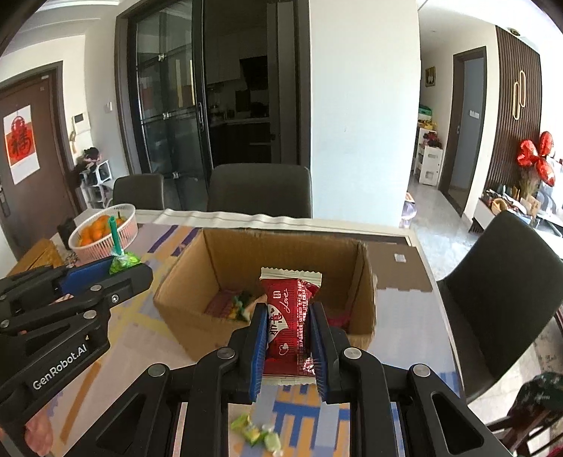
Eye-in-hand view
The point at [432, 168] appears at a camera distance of 283 centimetres.
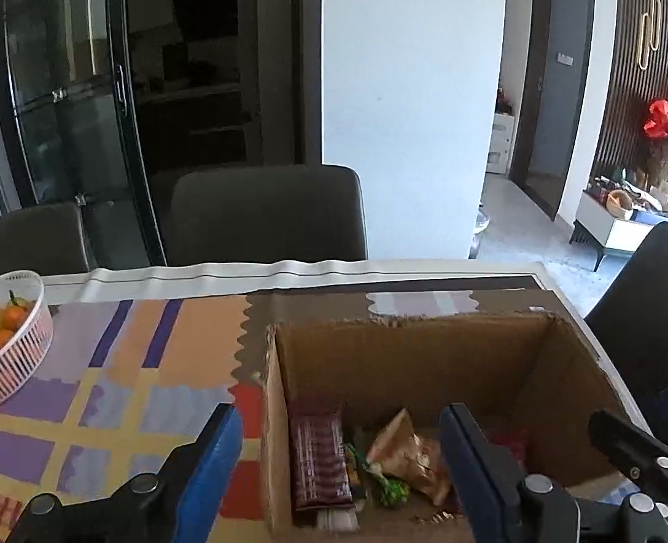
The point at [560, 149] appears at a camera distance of 271 centimetres.
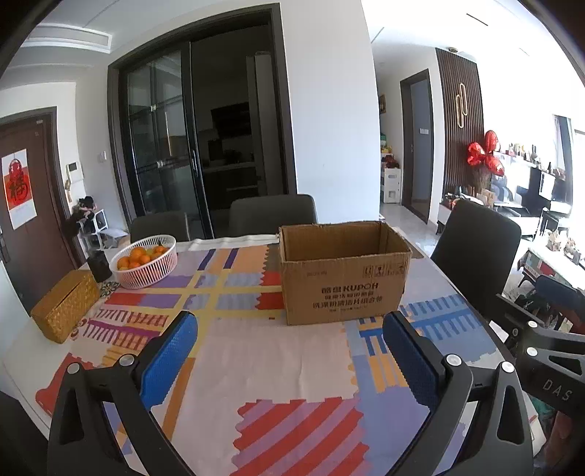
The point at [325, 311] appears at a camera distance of 41 centimetres.
